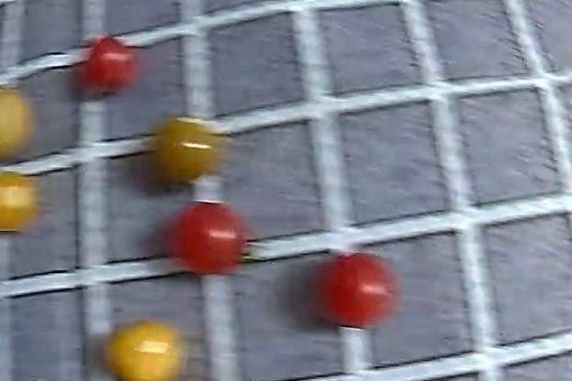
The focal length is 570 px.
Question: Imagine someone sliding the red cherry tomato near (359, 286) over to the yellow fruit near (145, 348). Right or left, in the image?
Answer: left

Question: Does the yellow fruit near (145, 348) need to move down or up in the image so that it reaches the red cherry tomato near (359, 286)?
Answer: up

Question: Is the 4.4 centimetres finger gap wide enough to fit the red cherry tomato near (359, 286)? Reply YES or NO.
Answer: YES

